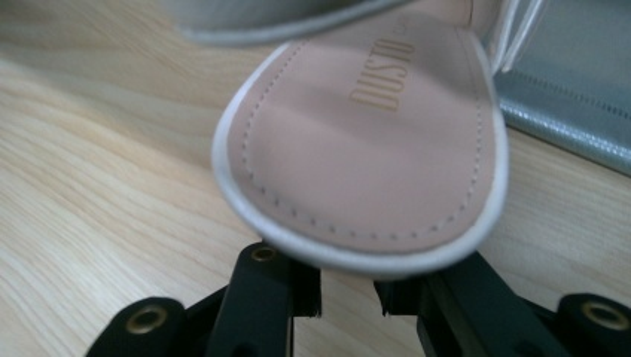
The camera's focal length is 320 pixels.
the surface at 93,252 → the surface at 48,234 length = 24 millimetres
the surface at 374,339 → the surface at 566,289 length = 73 millimetres
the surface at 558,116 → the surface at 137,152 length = 188 millimetres
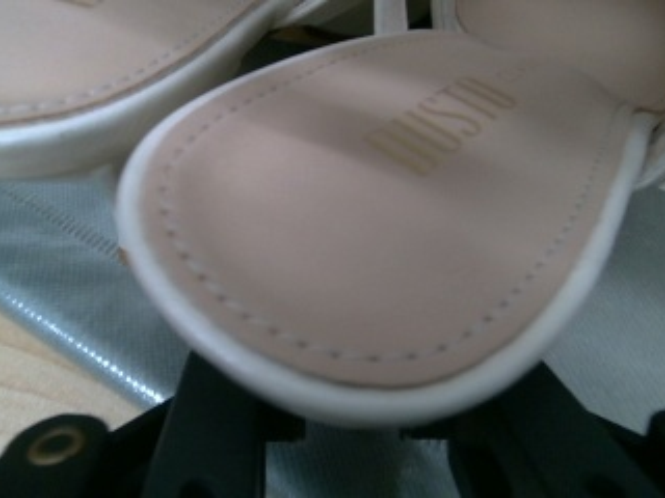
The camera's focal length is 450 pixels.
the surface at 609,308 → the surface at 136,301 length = 118 millimetres
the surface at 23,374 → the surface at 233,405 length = 80 millimetres
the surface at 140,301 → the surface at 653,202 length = 141 millimetres
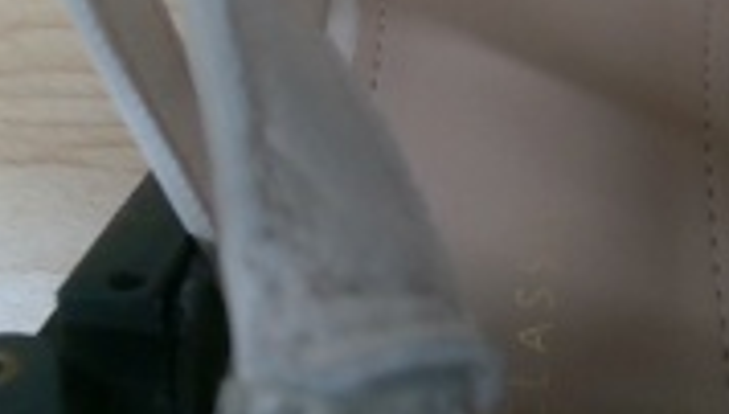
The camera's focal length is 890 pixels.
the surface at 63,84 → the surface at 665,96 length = 88 millimetres
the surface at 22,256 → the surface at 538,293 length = 80 millimetres
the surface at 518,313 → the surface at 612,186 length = 17 millimetres
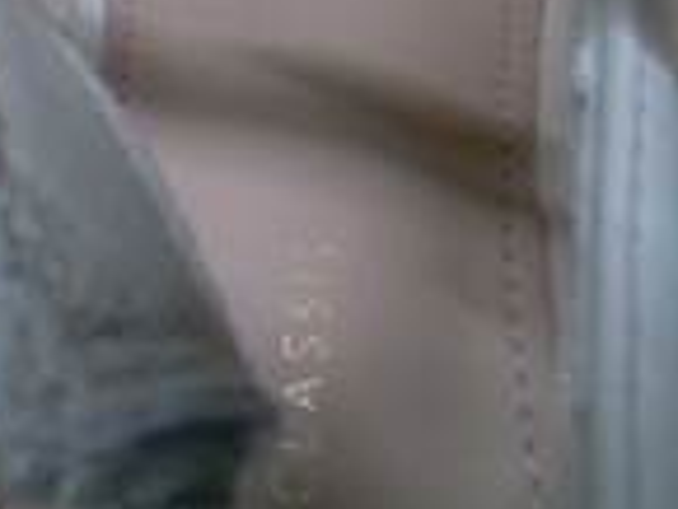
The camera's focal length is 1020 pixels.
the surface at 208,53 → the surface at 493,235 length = 33 millimetres
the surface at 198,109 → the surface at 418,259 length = 26 millimetres
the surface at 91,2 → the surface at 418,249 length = 41 millimetres
